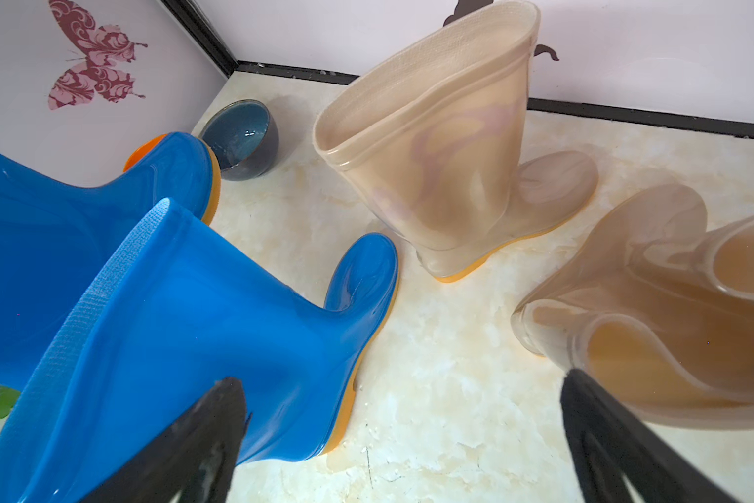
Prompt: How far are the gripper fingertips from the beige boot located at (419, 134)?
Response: 16.2 centimeters

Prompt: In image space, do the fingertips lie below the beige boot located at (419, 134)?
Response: yes

